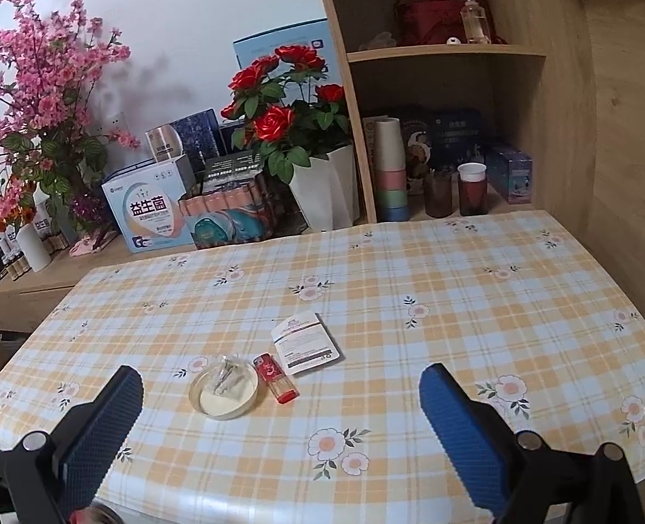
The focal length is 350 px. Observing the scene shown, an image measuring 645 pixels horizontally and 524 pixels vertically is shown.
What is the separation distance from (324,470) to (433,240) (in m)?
0.464

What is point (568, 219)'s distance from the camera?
2.137 ft

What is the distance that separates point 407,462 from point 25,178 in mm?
1144

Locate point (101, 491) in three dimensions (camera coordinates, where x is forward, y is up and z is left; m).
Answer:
(0.285, -0.279, 0.258)

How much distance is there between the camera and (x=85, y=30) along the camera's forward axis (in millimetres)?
798

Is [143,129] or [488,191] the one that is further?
[143,129]

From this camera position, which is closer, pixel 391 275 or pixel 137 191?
pixel 391 275

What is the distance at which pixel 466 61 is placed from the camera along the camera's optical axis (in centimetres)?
78.8

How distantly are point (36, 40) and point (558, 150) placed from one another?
147.6 centimetres

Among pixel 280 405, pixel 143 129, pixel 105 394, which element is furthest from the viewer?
pixel 143 129

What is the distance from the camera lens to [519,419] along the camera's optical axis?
295 mm

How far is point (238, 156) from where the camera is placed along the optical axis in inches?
34.48

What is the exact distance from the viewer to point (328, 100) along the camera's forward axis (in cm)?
64.7

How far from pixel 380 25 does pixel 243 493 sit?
1.019m

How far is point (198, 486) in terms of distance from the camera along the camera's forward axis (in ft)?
0.944

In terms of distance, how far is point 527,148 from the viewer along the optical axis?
27.82 inches

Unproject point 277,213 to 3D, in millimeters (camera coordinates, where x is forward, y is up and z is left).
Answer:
(864, 123, 112)

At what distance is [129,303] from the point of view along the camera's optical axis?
634 millimetres

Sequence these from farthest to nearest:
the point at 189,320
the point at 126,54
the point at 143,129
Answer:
the point at 143,129 > the point at 126,54 > the point at 189,320

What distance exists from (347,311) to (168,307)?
1.104ft

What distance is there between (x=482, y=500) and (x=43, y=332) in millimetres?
865

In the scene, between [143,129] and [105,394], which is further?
[143,129]

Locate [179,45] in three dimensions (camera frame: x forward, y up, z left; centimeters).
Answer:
(86.2, 69.0, 42.5)
